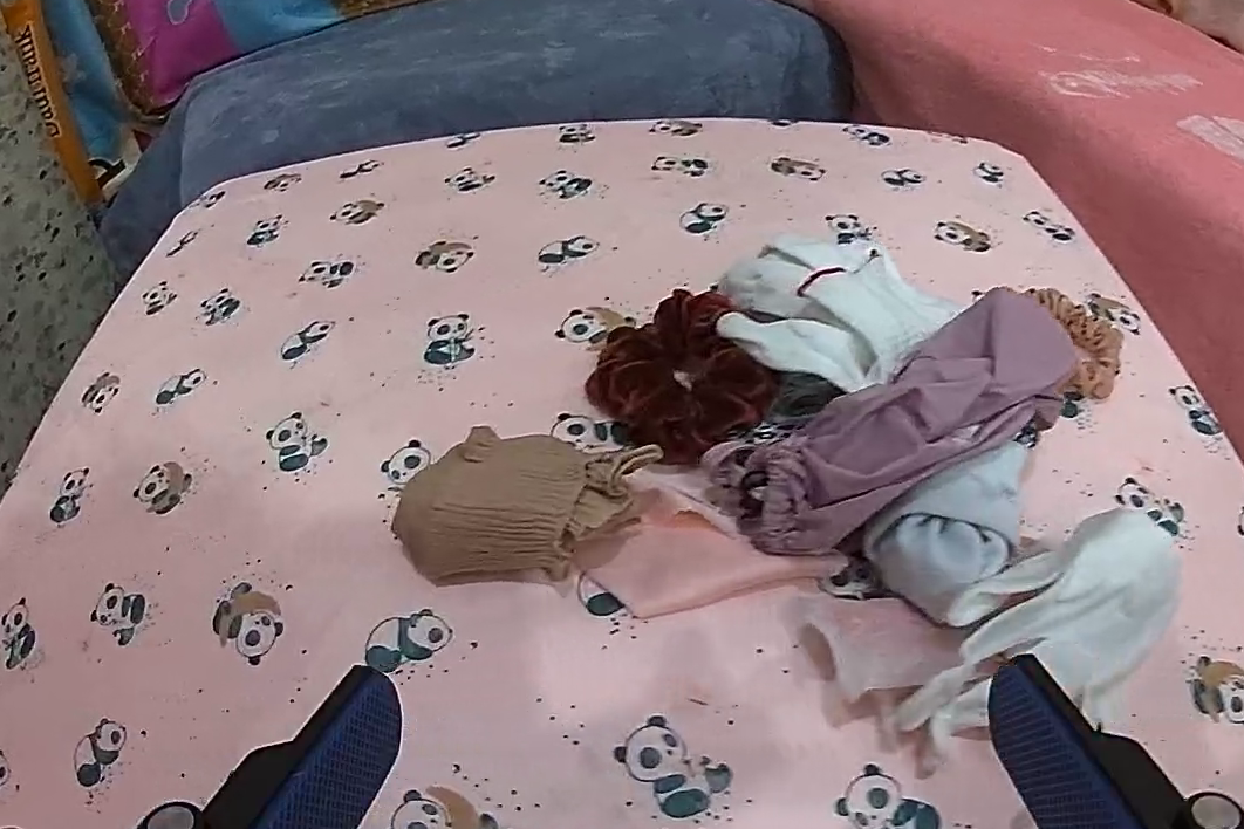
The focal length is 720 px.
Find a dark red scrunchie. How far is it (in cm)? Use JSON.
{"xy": [682, 386], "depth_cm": 27.4}
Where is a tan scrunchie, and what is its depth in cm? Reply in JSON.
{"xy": [506, 502], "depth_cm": 24.0}
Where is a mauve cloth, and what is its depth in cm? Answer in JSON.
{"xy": [988, 376], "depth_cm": 20.9}
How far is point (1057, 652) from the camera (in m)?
0.197
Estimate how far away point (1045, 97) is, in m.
0.503
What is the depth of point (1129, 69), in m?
0.553
